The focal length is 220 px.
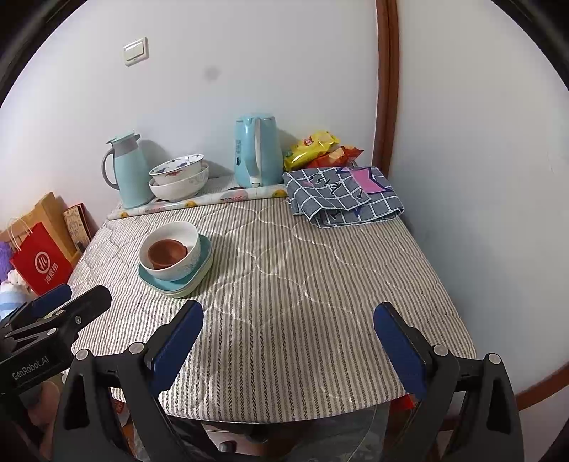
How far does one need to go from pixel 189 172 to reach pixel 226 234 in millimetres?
232

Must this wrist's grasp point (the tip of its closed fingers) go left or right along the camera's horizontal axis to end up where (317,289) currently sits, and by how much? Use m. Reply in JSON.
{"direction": "right", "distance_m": 0.046}

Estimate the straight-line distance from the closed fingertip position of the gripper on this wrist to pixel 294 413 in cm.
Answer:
19.8

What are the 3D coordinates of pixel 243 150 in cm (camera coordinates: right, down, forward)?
(-12.1, -24.3, 53.7)

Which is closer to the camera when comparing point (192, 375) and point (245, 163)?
point (192, 375)

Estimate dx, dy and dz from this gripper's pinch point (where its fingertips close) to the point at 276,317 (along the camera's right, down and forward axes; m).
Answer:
(-0.020, 0.078, 0.191)

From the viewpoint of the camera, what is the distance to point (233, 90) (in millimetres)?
538

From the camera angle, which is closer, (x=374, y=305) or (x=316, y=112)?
(x=374, y=305)

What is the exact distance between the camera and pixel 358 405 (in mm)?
215

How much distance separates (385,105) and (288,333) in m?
0.725

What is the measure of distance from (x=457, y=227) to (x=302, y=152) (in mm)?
475

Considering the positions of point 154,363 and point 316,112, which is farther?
point 316,112

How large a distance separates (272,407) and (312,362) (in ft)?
0.276

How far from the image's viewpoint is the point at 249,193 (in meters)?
0.558

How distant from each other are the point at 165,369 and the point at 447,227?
0.609m

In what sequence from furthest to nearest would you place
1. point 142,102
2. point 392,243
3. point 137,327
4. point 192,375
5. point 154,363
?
point 142,102
point 392,243
point 137,327
point 192,375
point 154,363

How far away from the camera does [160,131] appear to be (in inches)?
22.52

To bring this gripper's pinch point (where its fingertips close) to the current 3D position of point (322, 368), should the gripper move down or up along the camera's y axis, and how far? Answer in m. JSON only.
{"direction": "down", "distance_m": 0.135}

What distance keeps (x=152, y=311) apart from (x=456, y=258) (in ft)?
2.222

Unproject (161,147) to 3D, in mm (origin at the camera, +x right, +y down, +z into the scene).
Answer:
(-437, -326, 607)

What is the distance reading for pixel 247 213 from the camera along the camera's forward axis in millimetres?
531

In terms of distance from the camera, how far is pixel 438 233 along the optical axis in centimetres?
50.0

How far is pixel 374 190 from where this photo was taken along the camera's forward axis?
51.4 cm

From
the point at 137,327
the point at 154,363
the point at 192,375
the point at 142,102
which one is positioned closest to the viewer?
the point at 154,363

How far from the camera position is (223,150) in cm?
66.1

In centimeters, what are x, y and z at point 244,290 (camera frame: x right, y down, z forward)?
(-7.5, 8.2, 36.2)

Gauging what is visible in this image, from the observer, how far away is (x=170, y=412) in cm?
20.0
